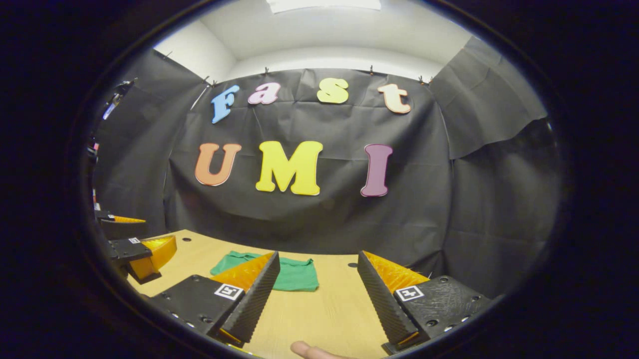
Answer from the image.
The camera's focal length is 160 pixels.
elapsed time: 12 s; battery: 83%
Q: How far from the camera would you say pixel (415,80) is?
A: 79.0 cm
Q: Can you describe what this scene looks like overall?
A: A fisheye view shows a light wooden table with a folded green cloth on it, seen between two black and orange gripper fingers. Behind the table hangs a black backdrop with large colourful letters on it. Part of another black and orange device is visible on the left.
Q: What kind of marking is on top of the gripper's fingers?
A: Each finger has a small square black-and-white marker on it.
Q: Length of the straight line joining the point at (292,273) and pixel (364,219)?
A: 46.2 cm
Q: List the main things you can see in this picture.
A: Gripper fingers, green cloth, wooden table, black backdrop, colourful letters, a fingertip
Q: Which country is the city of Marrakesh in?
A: Morocco
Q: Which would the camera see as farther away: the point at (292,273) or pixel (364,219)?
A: pixel (364,219)
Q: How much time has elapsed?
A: 12 seconds have elapsed.
